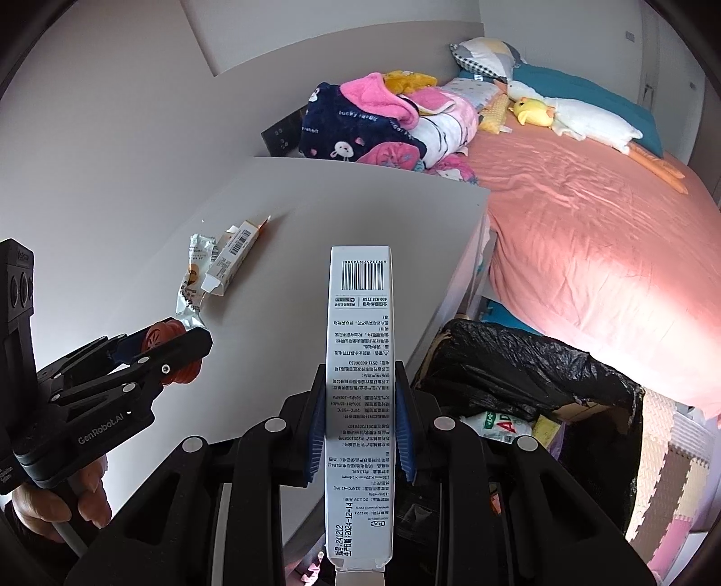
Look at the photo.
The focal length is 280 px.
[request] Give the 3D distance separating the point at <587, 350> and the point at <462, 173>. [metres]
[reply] roughly 0.745 metres
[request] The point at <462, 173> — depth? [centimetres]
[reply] roughly 62.4 centimetres
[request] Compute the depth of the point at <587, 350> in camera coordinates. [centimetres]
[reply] roughly 72.5 centimetres
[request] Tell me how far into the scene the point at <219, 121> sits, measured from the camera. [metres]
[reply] roughly 0.412 metres
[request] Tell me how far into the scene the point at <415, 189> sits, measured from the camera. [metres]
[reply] roughly 0.337 metres
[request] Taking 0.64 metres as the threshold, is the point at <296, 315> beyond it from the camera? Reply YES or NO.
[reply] NO
